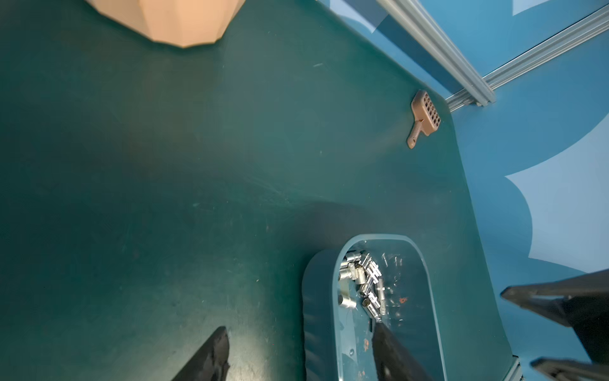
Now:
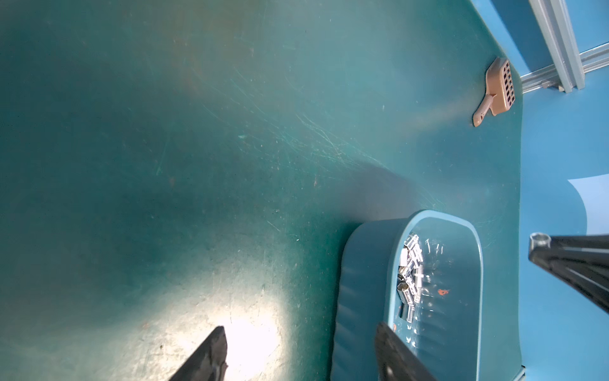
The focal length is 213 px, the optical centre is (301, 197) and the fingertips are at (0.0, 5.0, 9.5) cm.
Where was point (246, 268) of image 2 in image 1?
[212, 315]
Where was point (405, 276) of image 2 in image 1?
[366, 292]
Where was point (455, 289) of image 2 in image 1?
[411, 296]
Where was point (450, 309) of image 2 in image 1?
[411, 315]
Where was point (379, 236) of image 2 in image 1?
[324, 264]
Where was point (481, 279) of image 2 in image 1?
[429, 283]
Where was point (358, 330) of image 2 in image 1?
[319, 351]
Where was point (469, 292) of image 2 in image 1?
[423, 296]
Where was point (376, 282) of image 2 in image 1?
[326, 307]
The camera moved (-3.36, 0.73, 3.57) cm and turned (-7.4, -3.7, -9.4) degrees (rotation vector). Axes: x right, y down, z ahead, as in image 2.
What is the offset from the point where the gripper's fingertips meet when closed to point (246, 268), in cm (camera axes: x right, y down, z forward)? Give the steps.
Match in image 1: (212, 315)
Lens distortion: small
Without the rotation = (212, 315) rotated by (7.4, 3.7, 9.4) degrees = (218, 266)
Shift in x = 218 − 246 = -28 px
Pixels from centre = 218 − 301 = -83 px
Depth = (focal length × move right − pixels from centre × move ahead) / shift = (213 × (-3.36) − (-83) × 3.57) / (-28) = (-715.68 − (-296.31)) / (-28) = -419.37 / (-28) = 15.0 cm
Right of the camera ≈ -3.9 cm
Down from the camera ≈ 4.6 cm
Offset = (right, down, depth) − fingertips = (-3.9, 4.6, 15.0) − (0.0, 5.0, 9.5) = (-3.9, -0.4, 5.5) cm
Between the fingers? no
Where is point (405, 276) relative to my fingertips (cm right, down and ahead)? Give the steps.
Match in image 1: (366, 292)
Lens distortion: small
Without the rotation = (366, 292) rotated by (7.4, 3.7, 9.4) degrees = (364, 272)
Shift in x = 364 − 405 = -41 px
Pixels from centre = 364 − 301 = 63 px
Depth = (focal length × move right − pixels from centre × move ahead) / shift = (213 × (-3.36) − 63 × 3.57) / (-41) = (-715.68 − 224.91) / (-41) = -940.59 / (-41) = 22.9 cm
Right of the camera ≈ 11.2 cm
Down from the camera ≈ 7.9 cm
Offset = (right, down, depth) − fingertips = (11.2, 7.9, 22.9) − (0.0, 5.0, 9.5) = (11.2, 2.9, 13.4) cm
Between the fingers? no
